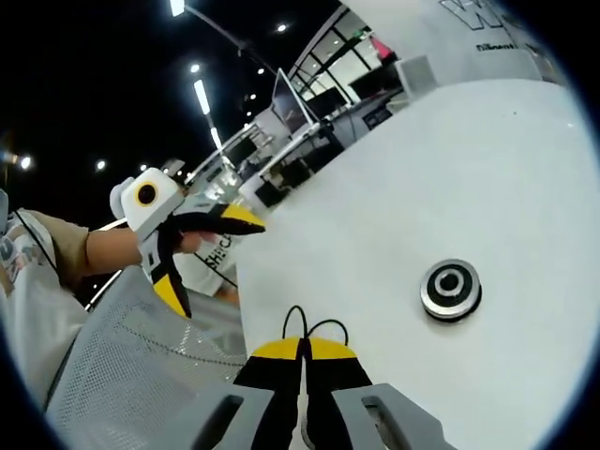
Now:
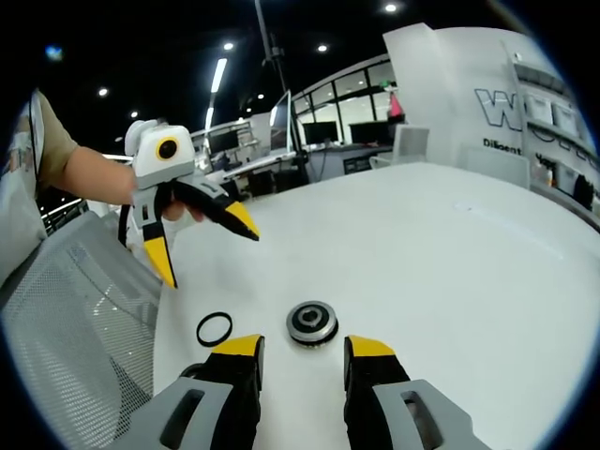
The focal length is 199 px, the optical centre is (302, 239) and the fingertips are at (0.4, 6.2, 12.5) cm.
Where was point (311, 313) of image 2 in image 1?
[450, 278]
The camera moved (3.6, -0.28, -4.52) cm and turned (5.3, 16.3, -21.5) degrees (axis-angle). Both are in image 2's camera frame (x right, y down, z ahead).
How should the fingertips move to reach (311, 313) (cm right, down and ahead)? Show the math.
Same point in image 1: (450, 278)
Lens distortion: too large to triangulate
Depth ≈ 15.9 cm
Right of the camera ≈ 0.8 cm
Down from the camera ≈ 6.3 cm
From the fingertips = (right, down, depth) - fingertips = (0.8, 6.3, 15.9) - (0.4, 6.2, 12.5) = (0.4, 0.1, 3.4) cm
Between the fingers? no
